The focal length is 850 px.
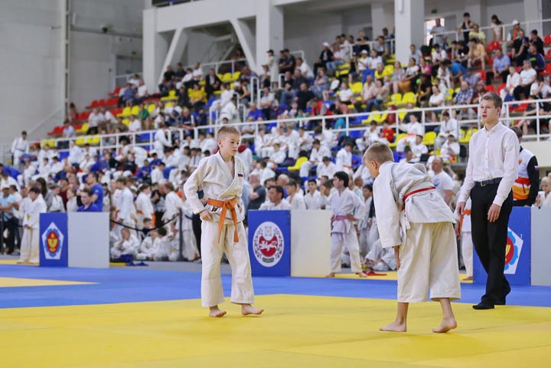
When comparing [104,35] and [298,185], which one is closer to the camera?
[298,185]

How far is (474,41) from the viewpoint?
865 inches

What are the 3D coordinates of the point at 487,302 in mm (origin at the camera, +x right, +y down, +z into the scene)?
(1874, 1044, 7480)

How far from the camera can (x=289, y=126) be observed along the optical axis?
21.3 meters

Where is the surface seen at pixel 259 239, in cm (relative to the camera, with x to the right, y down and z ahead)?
(-24, 86, 1320)

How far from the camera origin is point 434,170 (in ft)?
43.9

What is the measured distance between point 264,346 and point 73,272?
940 cm

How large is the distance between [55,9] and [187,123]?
34.4 ft

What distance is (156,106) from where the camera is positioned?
28.2 m

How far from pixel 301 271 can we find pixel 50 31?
22.9 meters

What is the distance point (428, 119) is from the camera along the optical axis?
1973cm

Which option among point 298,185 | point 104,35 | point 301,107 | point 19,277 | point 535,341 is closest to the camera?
point 535,341

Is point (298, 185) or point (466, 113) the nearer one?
point (298, 185)

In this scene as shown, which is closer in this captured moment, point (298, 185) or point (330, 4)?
point (298, 185)

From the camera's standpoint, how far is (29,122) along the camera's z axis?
31562 mm

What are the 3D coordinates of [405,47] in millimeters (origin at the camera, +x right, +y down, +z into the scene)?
(3680, -3876, 24047)

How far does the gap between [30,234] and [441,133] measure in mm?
8623

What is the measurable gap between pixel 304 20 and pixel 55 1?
32.2ft

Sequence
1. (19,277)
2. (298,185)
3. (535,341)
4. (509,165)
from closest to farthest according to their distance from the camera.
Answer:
(535,341)
(509,165)
(19,277)
(298,185)

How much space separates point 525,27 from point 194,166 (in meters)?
11.4

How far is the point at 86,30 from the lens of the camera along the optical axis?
109 ft

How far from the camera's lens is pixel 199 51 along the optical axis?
3262cm

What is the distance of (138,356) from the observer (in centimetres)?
477
